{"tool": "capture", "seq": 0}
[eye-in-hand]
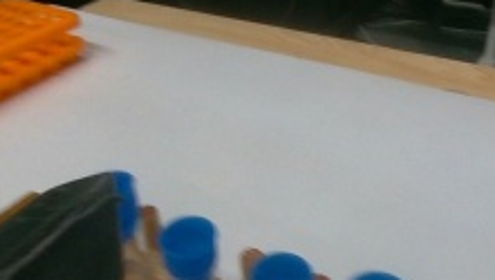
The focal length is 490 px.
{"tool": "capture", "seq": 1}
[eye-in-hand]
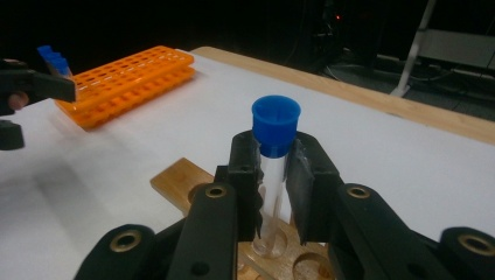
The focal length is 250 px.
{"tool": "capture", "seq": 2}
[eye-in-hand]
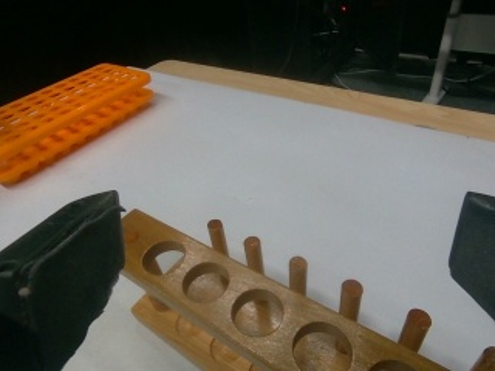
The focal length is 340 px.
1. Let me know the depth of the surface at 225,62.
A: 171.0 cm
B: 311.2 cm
A: 171.0 cm
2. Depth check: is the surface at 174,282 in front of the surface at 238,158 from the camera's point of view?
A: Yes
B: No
A: Yes
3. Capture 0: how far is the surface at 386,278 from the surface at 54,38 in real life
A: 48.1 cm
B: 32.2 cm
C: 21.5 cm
A: 48.1 cm
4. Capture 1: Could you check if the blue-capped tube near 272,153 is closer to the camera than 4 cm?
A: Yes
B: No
B: No
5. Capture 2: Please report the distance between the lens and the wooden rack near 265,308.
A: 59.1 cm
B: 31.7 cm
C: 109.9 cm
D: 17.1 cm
D: 17.1 cm
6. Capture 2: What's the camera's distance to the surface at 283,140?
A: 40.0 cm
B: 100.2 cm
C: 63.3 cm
A: 40.0 cm
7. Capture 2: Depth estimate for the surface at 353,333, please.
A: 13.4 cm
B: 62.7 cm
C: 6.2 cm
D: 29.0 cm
A: 13.4 cm
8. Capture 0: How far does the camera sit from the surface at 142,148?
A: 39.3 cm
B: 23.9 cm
A: 39.3 cm
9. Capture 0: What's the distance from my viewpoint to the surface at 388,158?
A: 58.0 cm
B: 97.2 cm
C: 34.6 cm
C: 34.6 cm
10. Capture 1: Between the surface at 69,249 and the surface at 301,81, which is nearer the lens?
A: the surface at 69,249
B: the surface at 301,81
A: the surface at 69,249
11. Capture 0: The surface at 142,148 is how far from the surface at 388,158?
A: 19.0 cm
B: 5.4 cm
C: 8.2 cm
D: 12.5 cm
A: 19.0 cm
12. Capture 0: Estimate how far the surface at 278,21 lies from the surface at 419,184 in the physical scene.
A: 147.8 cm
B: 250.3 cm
A: 147.8 cm
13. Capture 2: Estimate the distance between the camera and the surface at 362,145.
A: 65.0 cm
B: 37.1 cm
B: 37.1 cm
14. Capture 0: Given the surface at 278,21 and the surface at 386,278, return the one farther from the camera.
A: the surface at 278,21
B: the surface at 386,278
A: the surface at 278,21
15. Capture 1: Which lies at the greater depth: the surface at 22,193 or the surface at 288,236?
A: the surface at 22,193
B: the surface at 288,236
A: the surface at 22,193
